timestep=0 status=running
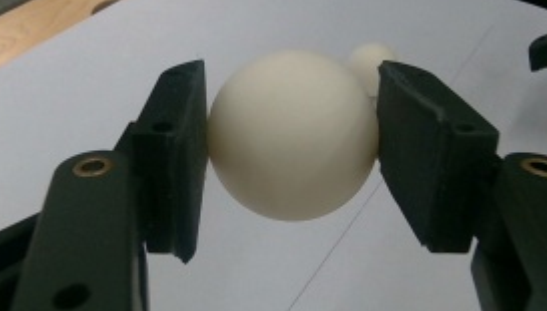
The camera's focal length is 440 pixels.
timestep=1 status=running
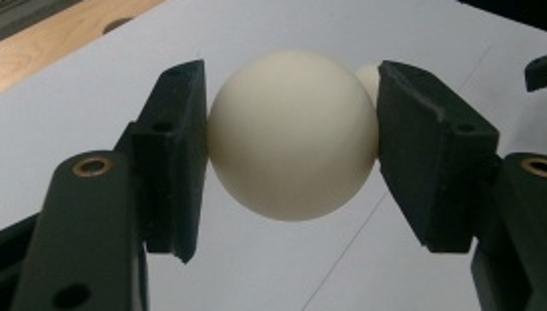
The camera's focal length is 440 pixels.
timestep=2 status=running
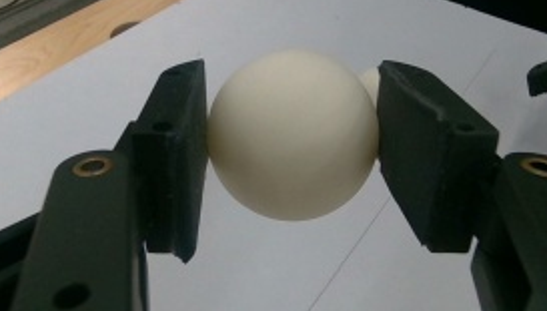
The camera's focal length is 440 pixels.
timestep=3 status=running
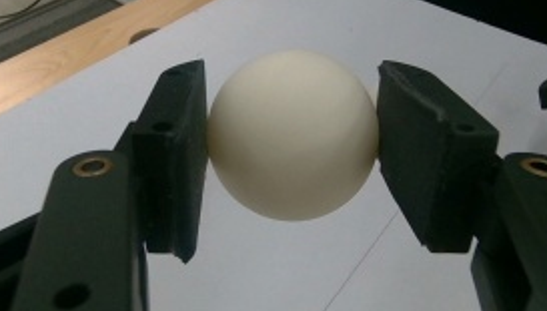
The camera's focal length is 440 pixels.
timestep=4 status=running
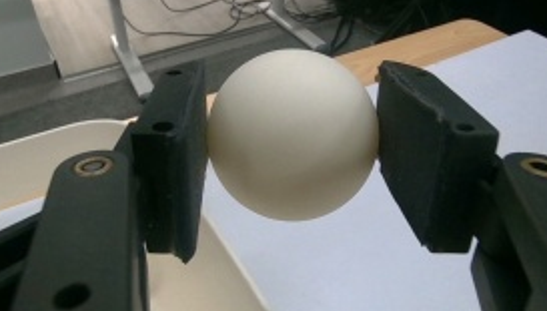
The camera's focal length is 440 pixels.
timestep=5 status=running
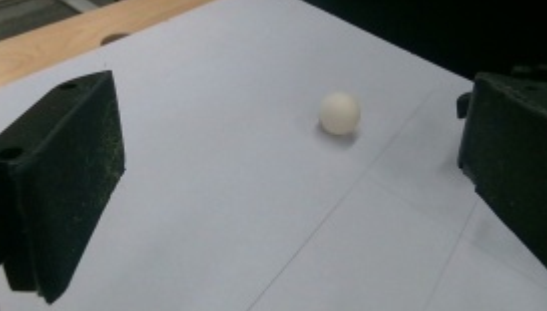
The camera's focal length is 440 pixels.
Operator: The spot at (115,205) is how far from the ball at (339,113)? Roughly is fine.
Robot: Around 206 mm.
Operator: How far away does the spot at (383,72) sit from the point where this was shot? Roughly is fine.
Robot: Around 524 mm.
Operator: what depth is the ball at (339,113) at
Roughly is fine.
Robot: Around 395 mm.
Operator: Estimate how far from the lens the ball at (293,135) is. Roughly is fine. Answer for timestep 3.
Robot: Around 101 mm.
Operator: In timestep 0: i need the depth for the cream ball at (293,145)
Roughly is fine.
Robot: Around 101 mm.
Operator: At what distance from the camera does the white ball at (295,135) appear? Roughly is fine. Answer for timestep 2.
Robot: Around 101 mm.
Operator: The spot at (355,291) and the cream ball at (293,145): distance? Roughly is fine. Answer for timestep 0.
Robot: Around 166 mm.
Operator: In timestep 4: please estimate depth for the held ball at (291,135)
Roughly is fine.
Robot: Around 104 mm.
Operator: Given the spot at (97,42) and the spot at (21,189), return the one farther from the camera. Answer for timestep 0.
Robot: The spot at (97,42).
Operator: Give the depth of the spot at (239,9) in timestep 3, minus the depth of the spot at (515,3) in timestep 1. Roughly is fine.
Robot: -499 mm.
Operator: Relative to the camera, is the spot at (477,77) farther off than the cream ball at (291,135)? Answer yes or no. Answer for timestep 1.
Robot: Yes.
